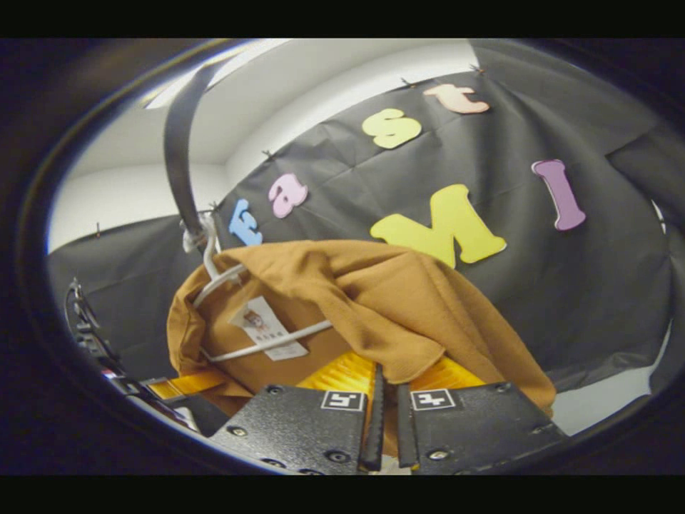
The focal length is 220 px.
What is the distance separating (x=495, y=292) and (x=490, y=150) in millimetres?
556

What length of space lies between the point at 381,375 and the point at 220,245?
1.46m

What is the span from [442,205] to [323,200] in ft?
1.46

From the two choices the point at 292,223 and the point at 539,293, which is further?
the point at 292,223

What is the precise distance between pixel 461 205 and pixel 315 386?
677 mm

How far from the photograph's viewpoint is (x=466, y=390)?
0.06 meters

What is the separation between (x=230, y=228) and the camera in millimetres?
1140

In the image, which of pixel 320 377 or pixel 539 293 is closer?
pixel 320 377

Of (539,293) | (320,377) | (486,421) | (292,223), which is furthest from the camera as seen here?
(292,223)

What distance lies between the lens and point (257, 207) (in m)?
0.98

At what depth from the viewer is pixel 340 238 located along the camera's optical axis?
32.85 inches

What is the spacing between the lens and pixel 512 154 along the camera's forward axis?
427mm

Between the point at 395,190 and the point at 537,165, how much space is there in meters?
0.51

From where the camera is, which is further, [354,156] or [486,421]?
[354,156]

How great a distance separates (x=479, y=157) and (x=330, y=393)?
730 millimetres

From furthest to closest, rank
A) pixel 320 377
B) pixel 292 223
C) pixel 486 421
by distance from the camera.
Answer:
pixel 292 223
pixel 320 377
pixel 486 421

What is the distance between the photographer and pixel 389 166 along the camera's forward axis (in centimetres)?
66.1

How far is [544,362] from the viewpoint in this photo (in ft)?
1.62

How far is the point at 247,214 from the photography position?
1028 mm

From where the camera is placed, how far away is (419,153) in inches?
23.53

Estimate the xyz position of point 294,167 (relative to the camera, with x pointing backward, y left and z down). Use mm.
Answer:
(-835, 227, -437)

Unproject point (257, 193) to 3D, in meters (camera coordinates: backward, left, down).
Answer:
(-0.963, 0.437, -0.362)

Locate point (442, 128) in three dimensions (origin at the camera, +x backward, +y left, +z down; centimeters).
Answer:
(-53.1, -29.4, -50.3)
